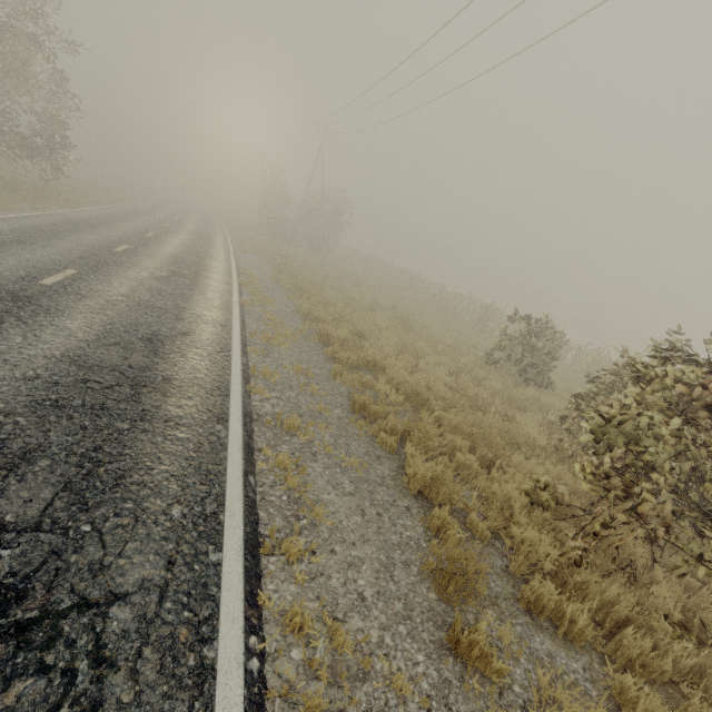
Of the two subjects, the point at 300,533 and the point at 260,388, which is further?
the point at 260,388

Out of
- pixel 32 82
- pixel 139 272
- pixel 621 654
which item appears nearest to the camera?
pixel 621 654

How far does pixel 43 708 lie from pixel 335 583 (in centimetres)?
198

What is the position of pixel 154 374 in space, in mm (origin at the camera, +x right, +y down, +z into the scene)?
(-2911, 265, 5133)

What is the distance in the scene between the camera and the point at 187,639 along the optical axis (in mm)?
2311

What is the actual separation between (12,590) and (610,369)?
27.8 ft

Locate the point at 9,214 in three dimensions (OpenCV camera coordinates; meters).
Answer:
(-12.43, -5.09, 12.77)

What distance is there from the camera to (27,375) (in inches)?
165

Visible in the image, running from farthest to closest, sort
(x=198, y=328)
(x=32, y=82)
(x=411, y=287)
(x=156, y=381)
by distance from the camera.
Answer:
(x=411, y=287)
(x=32, y=82)
(x=198, y=328)
(x=156, y=381)

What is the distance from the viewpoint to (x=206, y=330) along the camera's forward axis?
7.40 m

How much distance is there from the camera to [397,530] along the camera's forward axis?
4016 millimetres

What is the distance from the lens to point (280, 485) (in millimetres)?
4094

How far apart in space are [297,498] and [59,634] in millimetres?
2182

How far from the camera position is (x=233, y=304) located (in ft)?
32.8

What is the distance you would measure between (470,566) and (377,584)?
86cm

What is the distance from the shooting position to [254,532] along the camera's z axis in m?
3.32

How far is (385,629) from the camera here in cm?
294

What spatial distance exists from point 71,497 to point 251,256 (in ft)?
66.9

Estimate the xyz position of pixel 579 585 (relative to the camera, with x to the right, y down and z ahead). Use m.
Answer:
(2.41, 2.48, 3.85)

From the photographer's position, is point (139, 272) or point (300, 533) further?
point (139, 272)

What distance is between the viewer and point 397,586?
11.0 ft

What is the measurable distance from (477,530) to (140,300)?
7762mm

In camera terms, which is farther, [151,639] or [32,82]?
[32,82]
